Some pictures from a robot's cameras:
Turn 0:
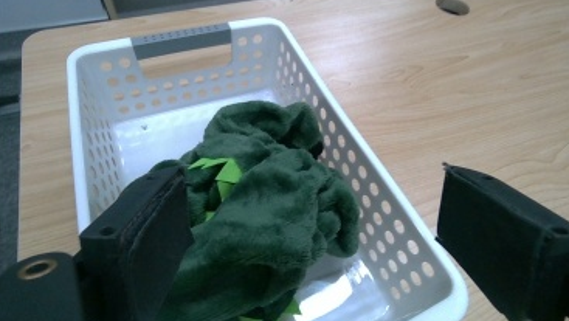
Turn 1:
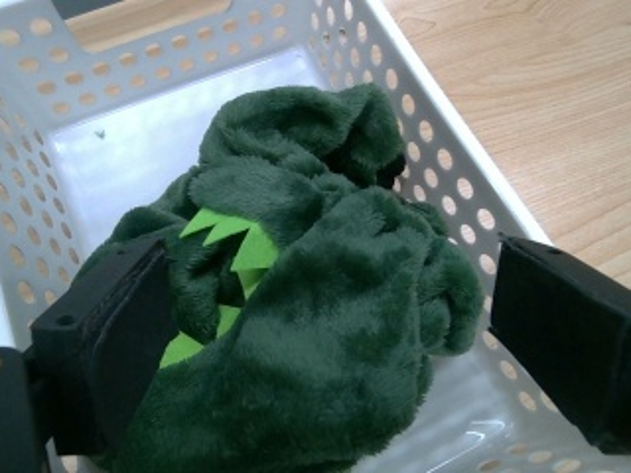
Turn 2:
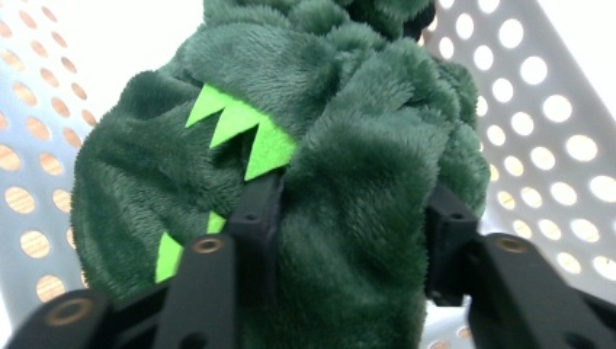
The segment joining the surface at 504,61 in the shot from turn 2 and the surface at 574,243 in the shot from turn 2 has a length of 2.8 in.
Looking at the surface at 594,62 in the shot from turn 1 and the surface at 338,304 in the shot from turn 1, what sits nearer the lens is the surface at 338,304 in the shot from turn 1.
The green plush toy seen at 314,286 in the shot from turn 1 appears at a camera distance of 5.1 in.
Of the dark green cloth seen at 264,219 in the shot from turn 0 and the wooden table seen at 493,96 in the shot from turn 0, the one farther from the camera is the wooden table.
